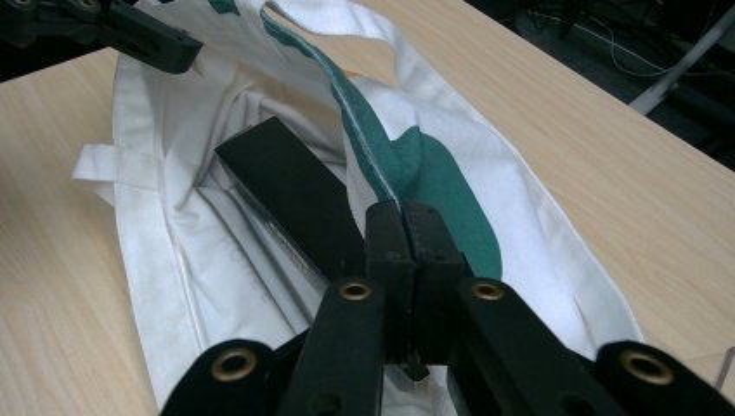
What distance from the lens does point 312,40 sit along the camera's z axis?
1.311 feet

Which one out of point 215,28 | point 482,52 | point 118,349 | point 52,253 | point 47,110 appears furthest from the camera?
point 482,52

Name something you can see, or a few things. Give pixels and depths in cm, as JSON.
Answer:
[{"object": "white cloth tote bag", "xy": [174, 260], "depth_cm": 22.8}]

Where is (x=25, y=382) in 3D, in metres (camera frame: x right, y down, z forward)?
(-0.191, 0.098, 0.210)

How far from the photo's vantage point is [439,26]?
0.44m

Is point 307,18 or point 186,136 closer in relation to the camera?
point 307,18

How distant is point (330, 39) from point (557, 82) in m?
0.25

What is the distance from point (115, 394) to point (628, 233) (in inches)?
15.07

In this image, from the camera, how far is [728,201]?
13.48 inches

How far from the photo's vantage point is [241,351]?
2.38 inches

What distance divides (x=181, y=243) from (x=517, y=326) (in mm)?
220

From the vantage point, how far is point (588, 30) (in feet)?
5.29

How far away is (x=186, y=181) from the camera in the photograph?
251 millimetres

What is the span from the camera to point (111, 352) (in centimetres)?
22.2

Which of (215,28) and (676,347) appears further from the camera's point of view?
(676,347)

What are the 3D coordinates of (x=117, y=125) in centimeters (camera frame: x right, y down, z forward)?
(-15.8, -5.2, 23.7)

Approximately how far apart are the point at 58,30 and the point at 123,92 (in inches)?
3.65

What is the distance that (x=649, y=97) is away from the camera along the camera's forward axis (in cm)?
136.8
